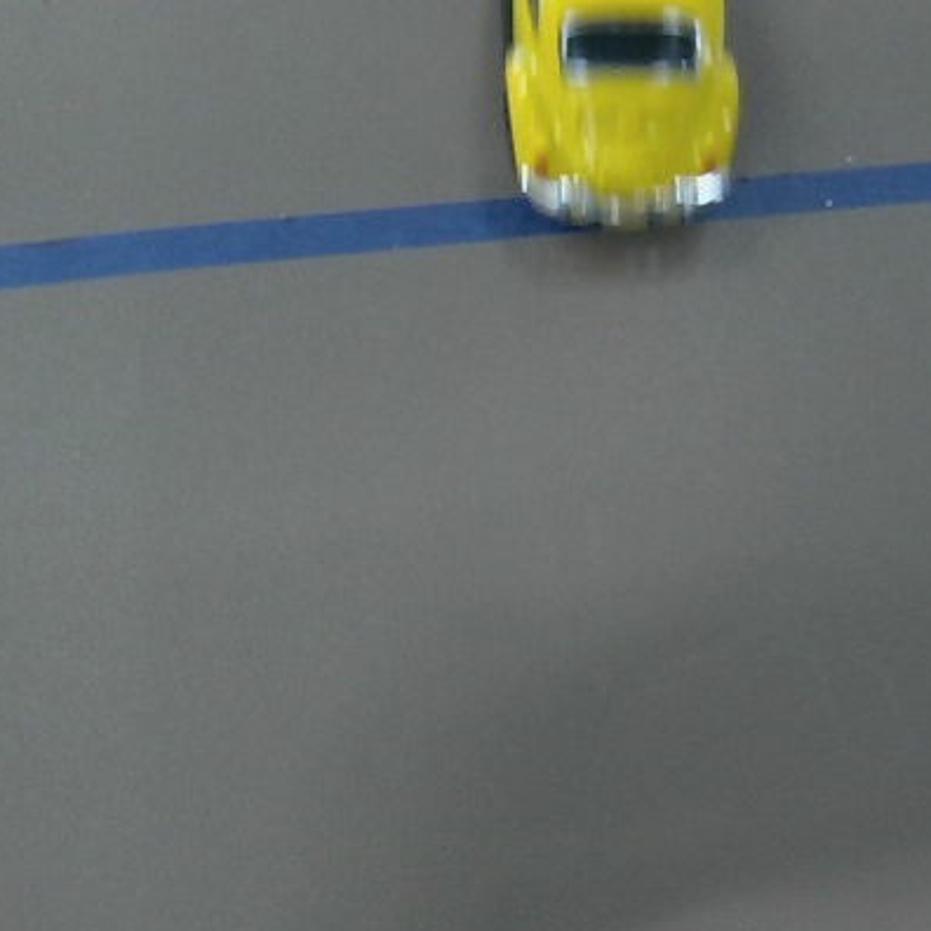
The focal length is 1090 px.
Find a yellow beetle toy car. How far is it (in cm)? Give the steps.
Position in the image: (619, 88)
Endpoints: (506, 105), (739, 105)
Size in the image = 739 − 506 = 233 px
True size ≈ 4.7 cm
Distance = focal length × true size ÷ size in the image = 1090 × 4.7 ÷ 233 = 22.0 cm
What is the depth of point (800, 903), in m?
0.19
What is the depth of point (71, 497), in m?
0.20
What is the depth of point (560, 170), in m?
0.22
